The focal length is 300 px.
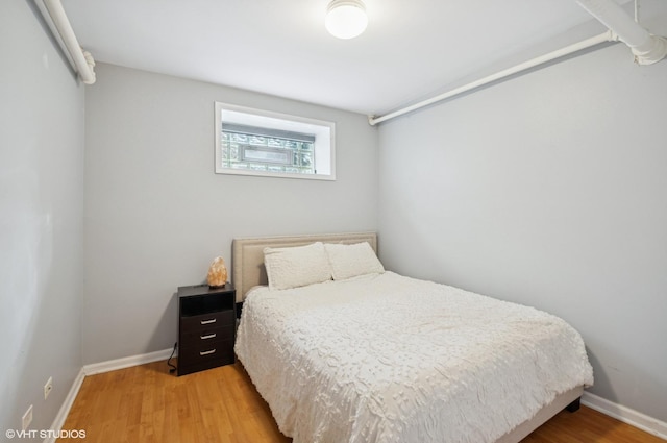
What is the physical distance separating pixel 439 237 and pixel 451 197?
415 mm

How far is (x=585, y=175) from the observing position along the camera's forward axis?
1.97m

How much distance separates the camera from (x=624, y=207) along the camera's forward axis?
5.92ft

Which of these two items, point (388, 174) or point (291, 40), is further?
point (388, 174)

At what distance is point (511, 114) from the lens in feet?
7.75

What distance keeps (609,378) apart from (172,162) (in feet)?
11.7

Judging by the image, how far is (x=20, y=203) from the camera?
1323mm

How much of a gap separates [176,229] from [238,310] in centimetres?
92

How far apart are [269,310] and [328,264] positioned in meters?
0.92

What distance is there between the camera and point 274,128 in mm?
3320

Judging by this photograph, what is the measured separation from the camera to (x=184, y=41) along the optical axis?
207cm

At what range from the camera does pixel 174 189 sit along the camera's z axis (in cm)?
260

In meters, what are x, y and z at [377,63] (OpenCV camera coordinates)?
(0.36, -1.28, 2.41)

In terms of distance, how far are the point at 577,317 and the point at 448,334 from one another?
1.12 metres

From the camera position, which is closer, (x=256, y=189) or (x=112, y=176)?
(x=112, y=176)

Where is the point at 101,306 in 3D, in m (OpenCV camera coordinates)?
(-1.84, 0.68, 2.35)

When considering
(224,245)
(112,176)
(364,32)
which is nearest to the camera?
(364,32)

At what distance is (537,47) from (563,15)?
1.08ft

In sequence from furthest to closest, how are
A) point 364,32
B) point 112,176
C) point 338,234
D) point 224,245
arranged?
point 338,234, point 224,245, point 112,176, point 364,32

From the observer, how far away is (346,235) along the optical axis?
3.41 meters

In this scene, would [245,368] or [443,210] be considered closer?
[245,368]

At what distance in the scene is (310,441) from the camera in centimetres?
137

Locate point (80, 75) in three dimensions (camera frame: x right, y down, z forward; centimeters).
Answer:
(-178, -103, 209)
